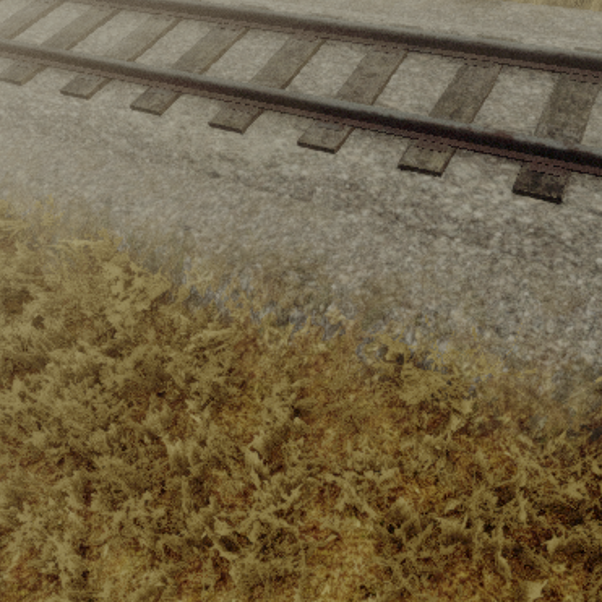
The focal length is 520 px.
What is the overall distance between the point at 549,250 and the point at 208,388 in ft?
10.0

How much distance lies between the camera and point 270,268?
15.6 feet

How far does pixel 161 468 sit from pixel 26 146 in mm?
4481

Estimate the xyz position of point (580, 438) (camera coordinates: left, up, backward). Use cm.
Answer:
(-207, -103, -367)

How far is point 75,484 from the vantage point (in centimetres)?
404

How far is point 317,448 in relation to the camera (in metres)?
4.09

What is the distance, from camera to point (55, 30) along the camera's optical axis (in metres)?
7.97

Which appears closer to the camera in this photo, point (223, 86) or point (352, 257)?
point (352, 257)

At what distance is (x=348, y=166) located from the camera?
5.24m

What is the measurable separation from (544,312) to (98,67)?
5.92m

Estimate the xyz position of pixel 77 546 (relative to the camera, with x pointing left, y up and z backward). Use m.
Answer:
(1.71, -1.89, -3.81)

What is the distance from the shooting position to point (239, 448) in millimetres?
4177

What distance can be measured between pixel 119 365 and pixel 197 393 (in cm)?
73

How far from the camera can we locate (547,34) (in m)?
6.66

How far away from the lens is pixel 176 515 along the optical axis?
366 centimetres

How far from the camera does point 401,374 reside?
383 cm

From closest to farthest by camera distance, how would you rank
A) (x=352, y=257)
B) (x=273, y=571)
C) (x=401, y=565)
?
(x=401, y=565) → (x=273, y=571) → (x=352, y=257)

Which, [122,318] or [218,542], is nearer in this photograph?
[218,542]

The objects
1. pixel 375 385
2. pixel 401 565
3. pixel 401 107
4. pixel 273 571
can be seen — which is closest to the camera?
pixel 401 565

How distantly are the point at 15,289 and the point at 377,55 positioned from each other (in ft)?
15.7

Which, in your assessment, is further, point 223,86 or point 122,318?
point 223,86

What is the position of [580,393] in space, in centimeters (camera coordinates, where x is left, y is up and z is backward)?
(-204, -69, -367)

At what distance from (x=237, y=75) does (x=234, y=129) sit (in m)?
1.16
